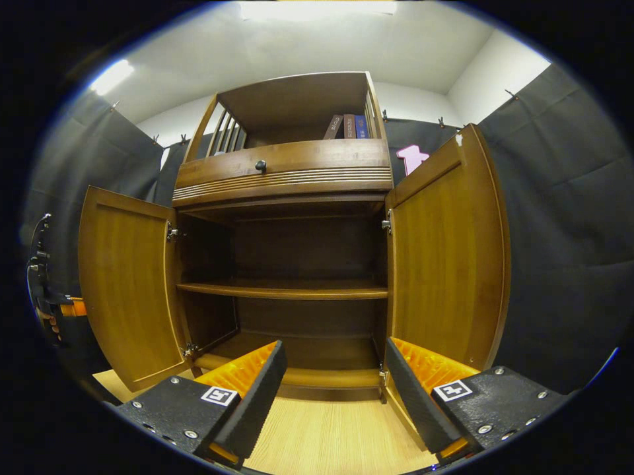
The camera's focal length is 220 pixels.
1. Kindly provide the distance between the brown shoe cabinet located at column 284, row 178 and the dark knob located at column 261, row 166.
68 mm
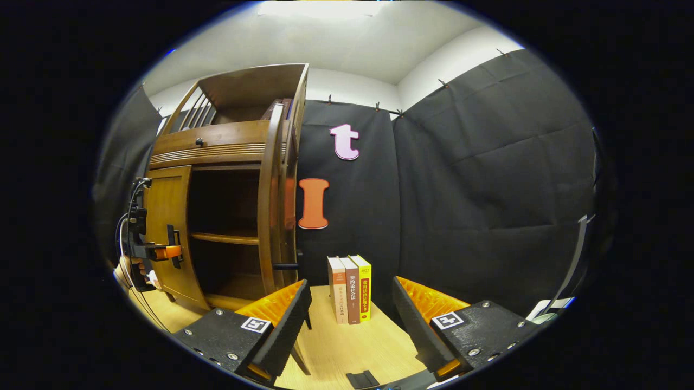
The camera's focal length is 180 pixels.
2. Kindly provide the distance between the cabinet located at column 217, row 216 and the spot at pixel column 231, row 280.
385 mm
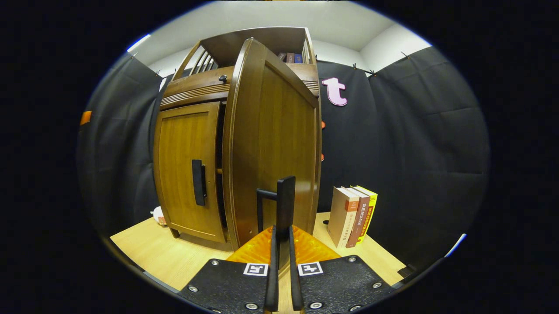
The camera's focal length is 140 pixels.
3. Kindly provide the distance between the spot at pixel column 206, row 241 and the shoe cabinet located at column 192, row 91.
745 mm
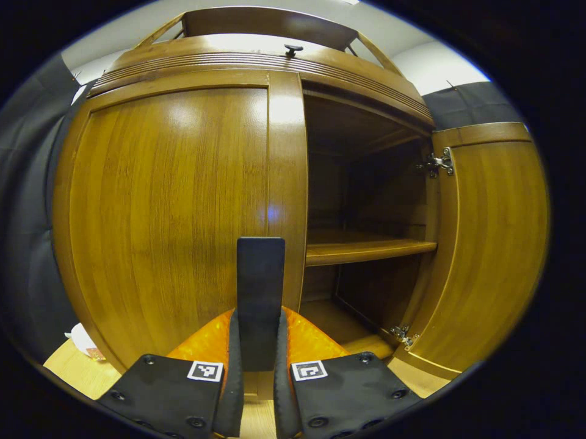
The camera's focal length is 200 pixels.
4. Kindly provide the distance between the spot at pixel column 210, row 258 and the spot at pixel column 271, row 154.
117 mm
